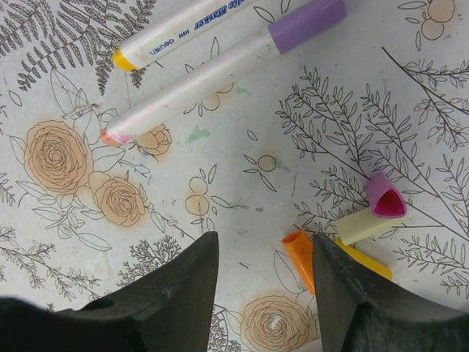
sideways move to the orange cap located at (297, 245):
Right by 1.5 centimeters
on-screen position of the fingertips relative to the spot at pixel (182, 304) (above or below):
Above
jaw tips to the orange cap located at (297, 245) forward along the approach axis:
0.5 centimeters
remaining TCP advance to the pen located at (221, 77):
5.3 centimeters
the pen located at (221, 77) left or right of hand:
Left
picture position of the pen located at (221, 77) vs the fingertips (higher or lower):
Higher
